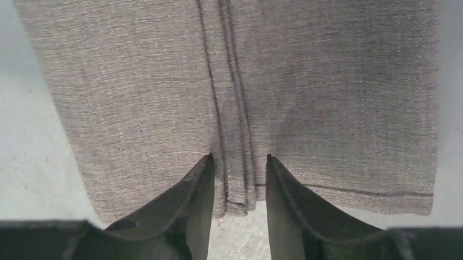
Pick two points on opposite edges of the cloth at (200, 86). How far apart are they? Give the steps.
Physical span ≈ 17.0 cm
Opposite edges: (49, 86), (435, 86)
Span in pixels = 435 - 49 = 386 px
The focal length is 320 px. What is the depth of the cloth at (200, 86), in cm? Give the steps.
Distance = focal length × physical span / span in pixels = 320 × 17.0 / 386 = 14.1 cm
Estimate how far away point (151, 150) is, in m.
0.157
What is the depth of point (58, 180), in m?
0.188
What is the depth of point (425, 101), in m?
0.129
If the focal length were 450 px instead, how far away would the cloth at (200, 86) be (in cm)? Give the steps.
Distance = focal length × physical span / span in pixels = 450 × 17.0 / 386 = 19.8 cm
